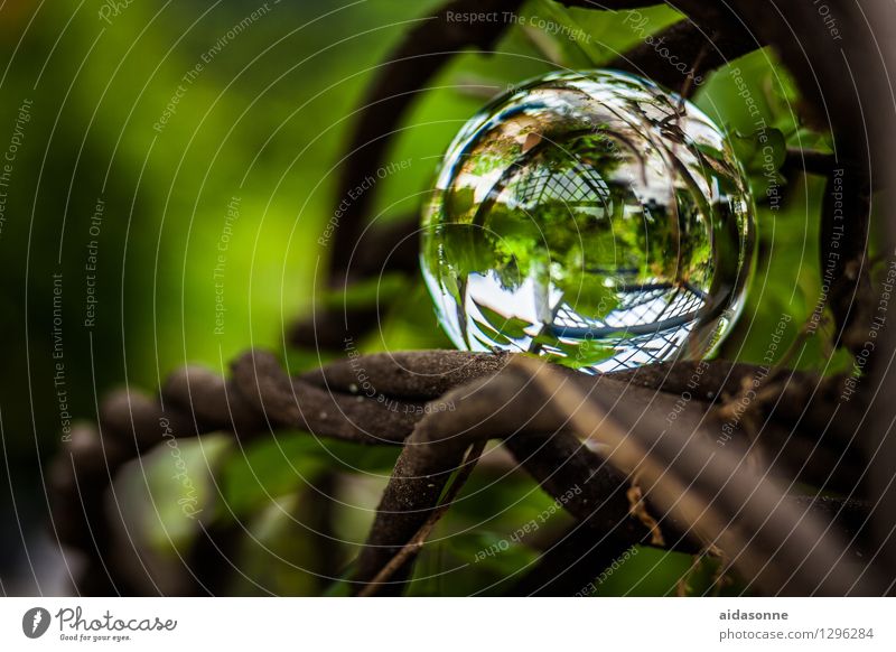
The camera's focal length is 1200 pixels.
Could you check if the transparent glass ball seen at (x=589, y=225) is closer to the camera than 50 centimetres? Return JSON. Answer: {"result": true}
